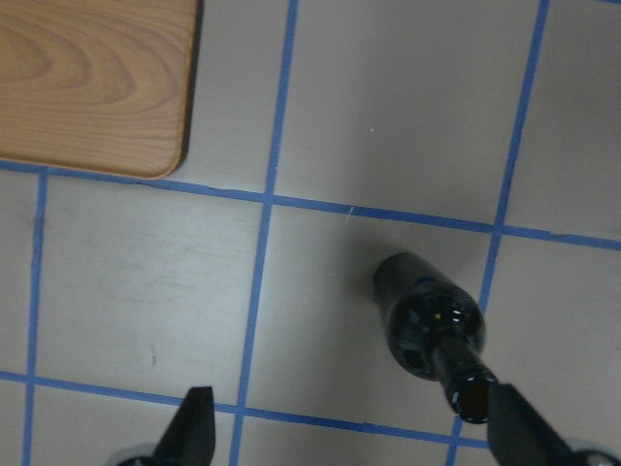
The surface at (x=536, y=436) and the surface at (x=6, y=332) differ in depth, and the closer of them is the surface at (x=536, y=436).
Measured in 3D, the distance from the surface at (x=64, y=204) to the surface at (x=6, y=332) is 0.163 m.
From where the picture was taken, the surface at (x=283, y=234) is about 0.475 m away.
